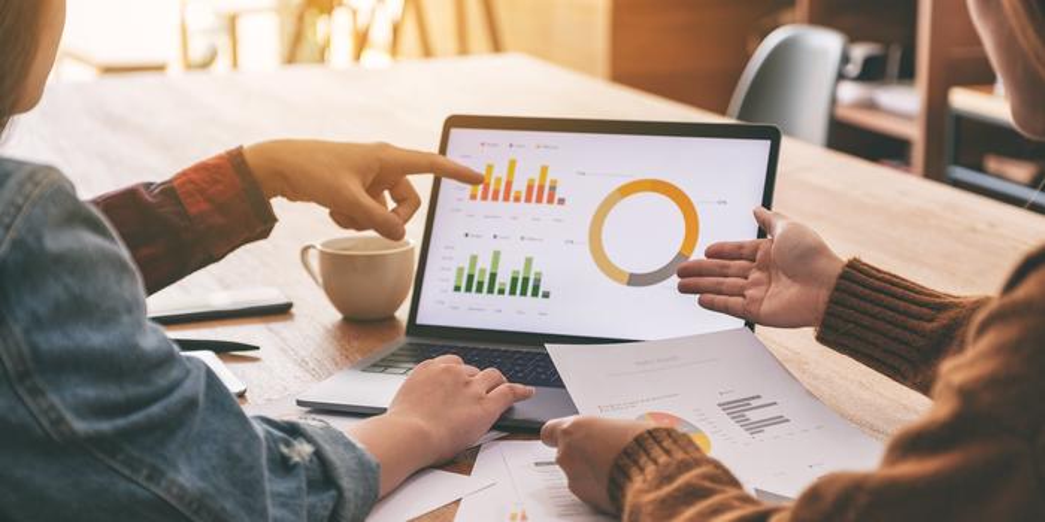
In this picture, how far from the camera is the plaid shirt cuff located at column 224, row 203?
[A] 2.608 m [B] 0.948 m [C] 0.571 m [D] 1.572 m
D
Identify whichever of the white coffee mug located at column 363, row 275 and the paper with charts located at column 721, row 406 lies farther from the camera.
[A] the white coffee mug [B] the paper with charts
A
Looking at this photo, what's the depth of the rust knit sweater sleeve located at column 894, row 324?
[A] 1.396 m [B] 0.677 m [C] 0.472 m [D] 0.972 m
A
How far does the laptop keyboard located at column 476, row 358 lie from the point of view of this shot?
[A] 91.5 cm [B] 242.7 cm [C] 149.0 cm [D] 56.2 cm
C
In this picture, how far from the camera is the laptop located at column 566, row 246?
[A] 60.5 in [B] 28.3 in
A
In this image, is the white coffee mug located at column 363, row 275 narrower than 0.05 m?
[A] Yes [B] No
B
